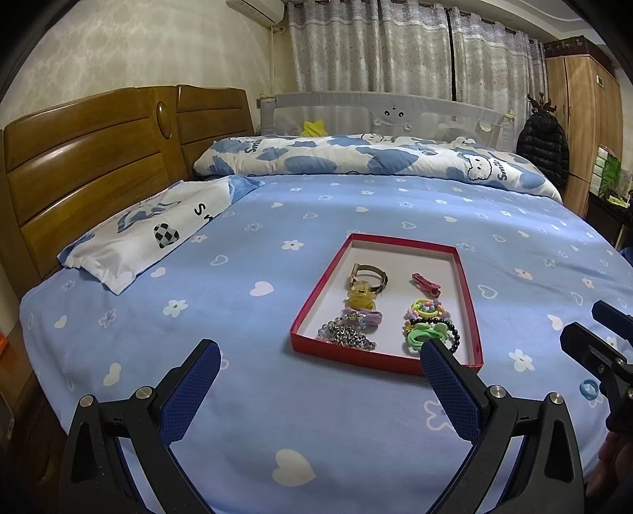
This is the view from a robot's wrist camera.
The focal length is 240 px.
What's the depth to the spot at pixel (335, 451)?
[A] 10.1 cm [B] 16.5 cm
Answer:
B
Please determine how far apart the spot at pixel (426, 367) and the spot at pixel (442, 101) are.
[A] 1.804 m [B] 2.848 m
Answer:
A
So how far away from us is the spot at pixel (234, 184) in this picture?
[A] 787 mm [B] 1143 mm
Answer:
A
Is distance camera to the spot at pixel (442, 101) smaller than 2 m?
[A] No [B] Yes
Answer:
B
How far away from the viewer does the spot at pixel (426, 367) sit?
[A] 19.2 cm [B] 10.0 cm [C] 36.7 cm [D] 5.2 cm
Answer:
B
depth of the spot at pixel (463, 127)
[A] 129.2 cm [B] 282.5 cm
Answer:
A
